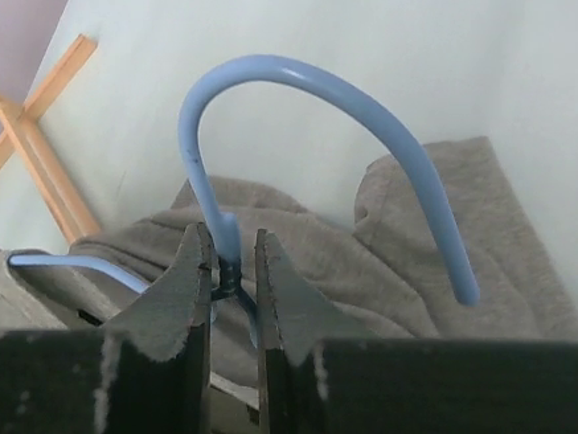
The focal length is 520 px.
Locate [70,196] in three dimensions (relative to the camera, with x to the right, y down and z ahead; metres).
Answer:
(-0.241, -0.022, 0.551)

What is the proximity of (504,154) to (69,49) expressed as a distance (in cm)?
53.0

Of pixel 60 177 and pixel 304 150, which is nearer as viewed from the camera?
pixel 304 150

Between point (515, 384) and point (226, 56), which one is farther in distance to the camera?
point (226, 56)

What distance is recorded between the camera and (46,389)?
32 mm

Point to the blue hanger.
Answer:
(343,94)

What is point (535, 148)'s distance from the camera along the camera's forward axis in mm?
379

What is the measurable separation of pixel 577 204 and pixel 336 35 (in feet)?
0.826

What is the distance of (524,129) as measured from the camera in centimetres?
38.6

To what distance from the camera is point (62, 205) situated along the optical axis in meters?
0.532

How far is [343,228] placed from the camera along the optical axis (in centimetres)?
42.6

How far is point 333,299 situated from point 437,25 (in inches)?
9.66

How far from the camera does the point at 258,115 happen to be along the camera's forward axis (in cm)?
49.6

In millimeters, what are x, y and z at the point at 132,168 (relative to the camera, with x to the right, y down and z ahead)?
(-171, -53, 550)

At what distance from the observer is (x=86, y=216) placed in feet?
1.774

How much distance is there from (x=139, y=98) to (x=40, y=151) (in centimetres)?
14.0

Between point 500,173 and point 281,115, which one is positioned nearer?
point 500,173

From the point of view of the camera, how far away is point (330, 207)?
0.436 meters
